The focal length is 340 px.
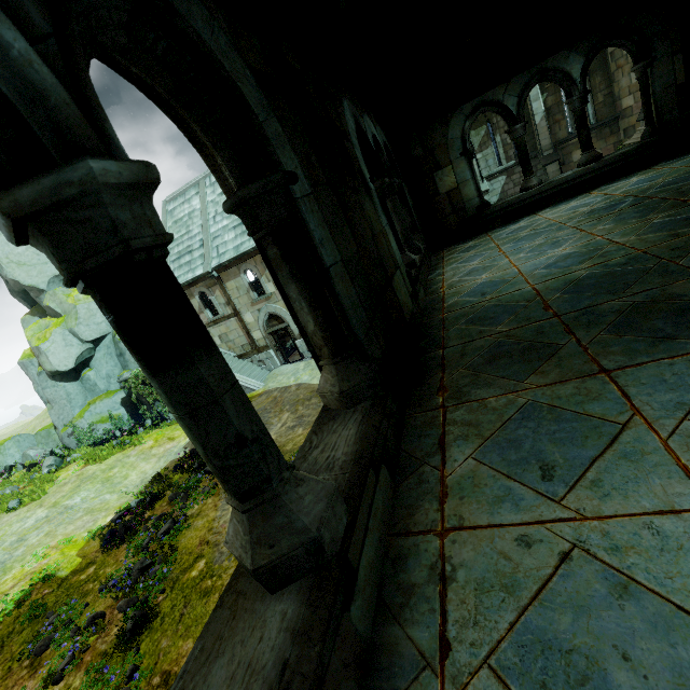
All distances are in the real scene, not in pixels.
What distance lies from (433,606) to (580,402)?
1.18 m

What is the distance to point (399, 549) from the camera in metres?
1.40

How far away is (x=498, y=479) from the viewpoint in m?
1.50

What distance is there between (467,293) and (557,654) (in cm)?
344

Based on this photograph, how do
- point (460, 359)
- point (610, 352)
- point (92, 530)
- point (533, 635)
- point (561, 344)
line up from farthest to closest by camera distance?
point (92, 530), point (460, 359), point (561, 344), point (610, 352), point (533, 635)

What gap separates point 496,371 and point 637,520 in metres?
1.20

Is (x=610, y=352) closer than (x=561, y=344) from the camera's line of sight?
Yes

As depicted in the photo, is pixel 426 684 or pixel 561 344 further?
pixel 561 344

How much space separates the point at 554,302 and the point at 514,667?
8.39ft

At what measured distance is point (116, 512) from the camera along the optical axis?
1424 cm

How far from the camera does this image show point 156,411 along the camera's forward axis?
979 inches

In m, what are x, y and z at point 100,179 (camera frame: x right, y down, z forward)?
(-0.51, -0.34, 0.71)

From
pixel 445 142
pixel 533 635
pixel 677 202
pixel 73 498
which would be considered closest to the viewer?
pixel 533 635

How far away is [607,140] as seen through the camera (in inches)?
705

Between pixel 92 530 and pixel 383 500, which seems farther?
pixel 92 530

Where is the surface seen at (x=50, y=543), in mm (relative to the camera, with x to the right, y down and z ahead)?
(-11385, 7680, 13320)

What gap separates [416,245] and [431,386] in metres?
3.59

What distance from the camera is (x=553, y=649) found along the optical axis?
36.8 inches

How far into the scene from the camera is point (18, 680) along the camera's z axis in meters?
8.58

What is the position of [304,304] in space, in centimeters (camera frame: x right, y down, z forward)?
(-20, -20, 174)

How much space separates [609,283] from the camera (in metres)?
2.70

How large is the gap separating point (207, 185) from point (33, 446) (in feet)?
71.3

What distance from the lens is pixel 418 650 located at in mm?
1064
